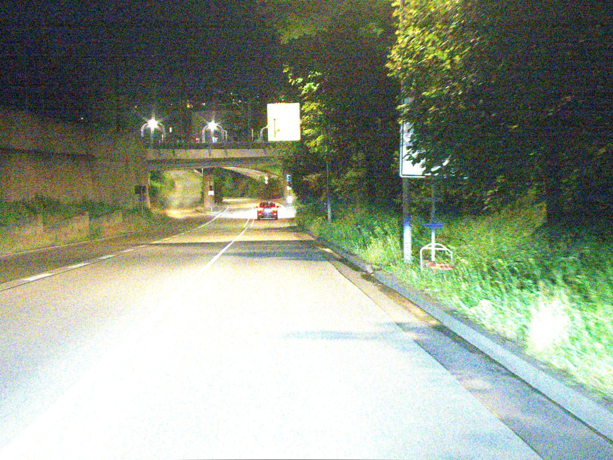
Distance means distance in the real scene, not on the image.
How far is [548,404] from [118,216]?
70.6 m

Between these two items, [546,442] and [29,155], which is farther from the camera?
[29,155]

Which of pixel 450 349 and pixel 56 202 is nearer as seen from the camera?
pixel 450 349

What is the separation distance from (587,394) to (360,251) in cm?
2927

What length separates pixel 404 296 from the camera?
22.2m

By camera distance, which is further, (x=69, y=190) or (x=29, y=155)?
(x=69, y=190)

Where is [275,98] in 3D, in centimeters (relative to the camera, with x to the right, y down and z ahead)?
(-170, -715, 7175)

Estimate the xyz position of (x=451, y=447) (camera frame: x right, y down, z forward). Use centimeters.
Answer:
(93, 139, 845)

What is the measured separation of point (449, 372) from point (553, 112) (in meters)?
6.66

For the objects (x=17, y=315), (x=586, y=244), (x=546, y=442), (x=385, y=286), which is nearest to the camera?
(x=546, y=442)

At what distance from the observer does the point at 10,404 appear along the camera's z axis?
10.1m

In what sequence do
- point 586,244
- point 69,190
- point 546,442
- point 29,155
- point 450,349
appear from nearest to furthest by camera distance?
point 546,442 → point 450,349 → point 586,244 → point 29,155 → point 69,190

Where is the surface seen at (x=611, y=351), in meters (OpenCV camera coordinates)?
(2.38, 0.94, 10.30)

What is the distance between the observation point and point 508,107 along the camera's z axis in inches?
688

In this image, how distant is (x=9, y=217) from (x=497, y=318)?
3712cm

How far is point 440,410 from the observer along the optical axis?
993 centimetres

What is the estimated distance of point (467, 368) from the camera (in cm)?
1256

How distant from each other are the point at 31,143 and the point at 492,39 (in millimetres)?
50903

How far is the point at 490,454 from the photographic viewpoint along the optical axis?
828 centimetres

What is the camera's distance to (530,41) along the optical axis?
53.0 feet

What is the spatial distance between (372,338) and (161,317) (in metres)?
3.78

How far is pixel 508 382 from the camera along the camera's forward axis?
11.5 metres

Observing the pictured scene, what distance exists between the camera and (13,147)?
60674 millimetres
